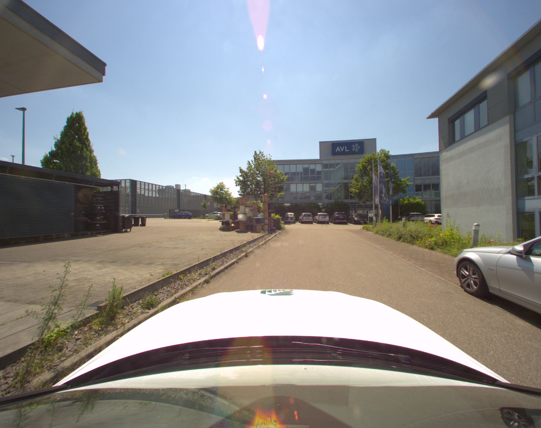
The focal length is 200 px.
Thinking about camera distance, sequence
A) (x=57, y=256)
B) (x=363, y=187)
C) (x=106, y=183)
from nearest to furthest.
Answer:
1. (x=57, y=256)
2. (x=106, y=183)
3. (x=363, y=187)

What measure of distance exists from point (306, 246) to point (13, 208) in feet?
43.9

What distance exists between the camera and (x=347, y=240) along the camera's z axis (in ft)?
37.0

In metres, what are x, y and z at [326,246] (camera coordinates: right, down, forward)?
(2.39, 1.52, 9.21)

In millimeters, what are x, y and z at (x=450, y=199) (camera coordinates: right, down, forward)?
(12543, -932, 14422)

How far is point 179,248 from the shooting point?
26.7ft

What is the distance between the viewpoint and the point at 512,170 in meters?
9.83

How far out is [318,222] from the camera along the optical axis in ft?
93.8

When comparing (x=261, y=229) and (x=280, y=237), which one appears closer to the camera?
(x=280, y=237)

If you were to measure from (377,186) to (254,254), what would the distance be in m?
14.6

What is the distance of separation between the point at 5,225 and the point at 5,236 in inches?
19.8

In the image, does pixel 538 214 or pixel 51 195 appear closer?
pixel 538 214

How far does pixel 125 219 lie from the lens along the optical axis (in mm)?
14486

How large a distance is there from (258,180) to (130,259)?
2196cm

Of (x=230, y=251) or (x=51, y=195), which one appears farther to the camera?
(x=51, y=195)

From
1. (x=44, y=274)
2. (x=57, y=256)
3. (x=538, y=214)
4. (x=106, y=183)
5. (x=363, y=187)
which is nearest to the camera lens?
(x=44, y=274)

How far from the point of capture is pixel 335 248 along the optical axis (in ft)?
28.9

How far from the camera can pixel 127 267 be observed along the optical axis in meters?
5.24

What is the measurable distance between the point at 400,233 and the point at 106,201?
18963 millimetres

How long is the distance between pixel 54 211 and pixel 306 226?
65.4ft

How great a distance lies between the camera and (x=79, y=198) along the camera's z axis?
13.2 m

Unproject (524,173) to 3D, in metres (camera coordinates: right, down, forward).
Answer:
(12.05, -1.86, 9.76)

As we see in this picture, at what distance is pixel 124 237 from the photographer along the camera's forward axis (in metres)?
11.9
